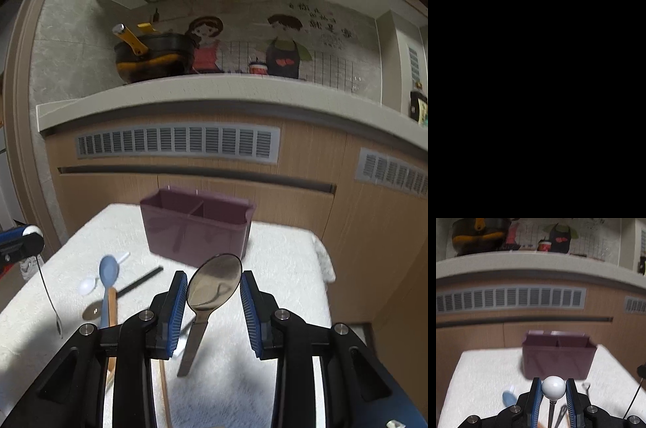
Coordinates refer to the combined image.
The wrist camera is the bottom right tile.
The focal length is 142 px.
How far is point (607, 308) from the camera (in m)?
0.529
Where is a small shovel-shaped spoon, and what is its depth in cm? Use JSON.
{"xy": [587, 390], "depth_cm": 35.2}
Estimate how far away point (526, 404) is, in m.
0.081
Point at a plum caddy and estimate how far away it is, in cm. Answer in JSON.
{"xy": [558, 360], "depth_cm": 34.3}
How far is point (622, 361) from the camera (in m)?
0.708
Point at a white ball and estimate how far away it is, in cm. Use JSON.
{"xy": [553, 388], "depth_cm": 10.5}
